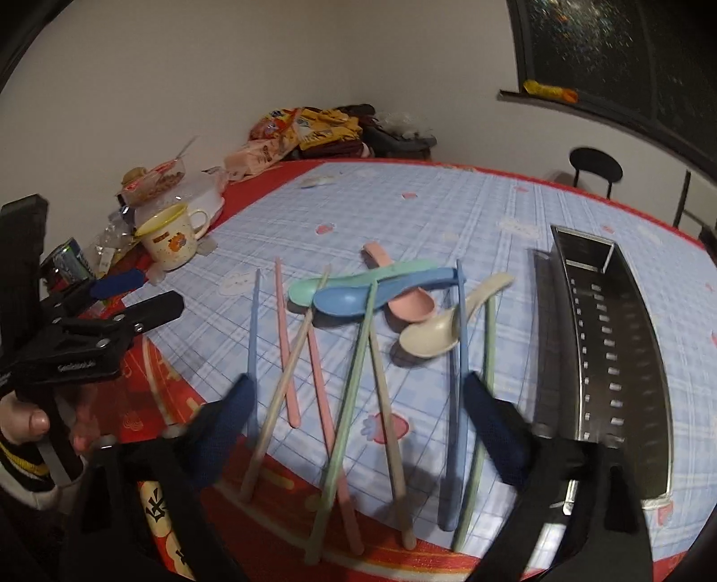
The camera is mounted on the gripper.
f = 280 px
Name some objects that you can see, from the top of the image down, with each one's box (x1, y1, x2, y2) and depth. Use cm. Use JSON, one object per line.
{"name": "yellow white mug", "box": [135, 204, 210, 271], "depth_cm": 34.0}
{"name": "beige spoon", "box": [363, 242, 436, 323], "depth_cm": 23.0}
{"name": "pink chopstick", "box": [275, 257, 301, 428], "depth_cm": 18.1}
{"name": "green spoon", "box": [288, 259, 437, 307], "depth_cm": 25.6}
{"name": "blue chopstick", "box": [441, 259, 468, 531], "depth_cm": 14.7}
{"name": "blue spoon", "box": [313, 267, 457, 317], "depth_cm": 24.0}
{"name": "blue chopstick", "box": [247, 269, 261, 448], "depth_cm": 17.9}
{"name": "beige spoon", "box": [399, 273, 514, 359], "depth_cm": 20.3}
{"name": "green chopstick", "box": [451, 295, 496, 552], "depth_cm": 12.2}
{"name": "beige chopstick", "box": [369, 319, 417, 550], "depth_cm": 13.9}
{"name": "pink chopstick", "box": [307, 325, 364, 555], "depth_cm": 11.7}

